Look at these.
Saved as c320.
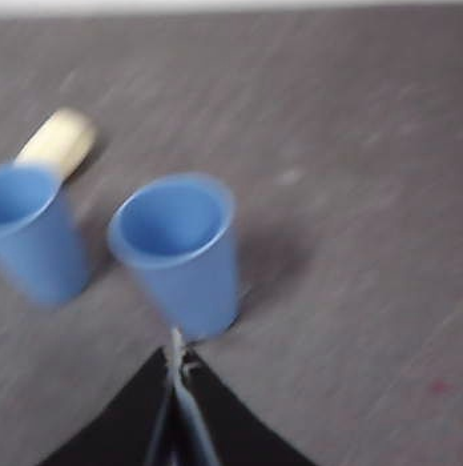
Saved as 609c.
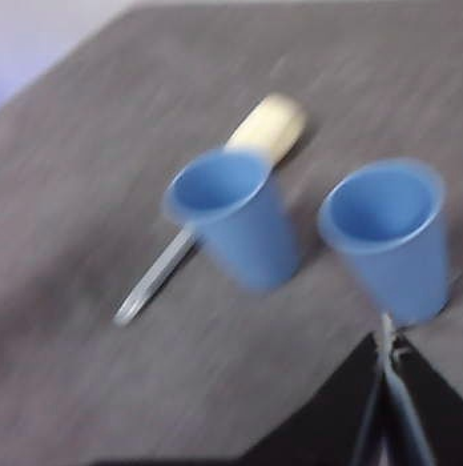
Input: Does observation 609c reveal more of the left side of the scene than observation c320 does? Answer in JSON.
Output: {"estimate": "yes"}
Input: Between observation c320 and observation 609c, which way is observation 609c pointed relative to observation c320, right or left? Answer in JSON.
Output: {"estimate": "left"}
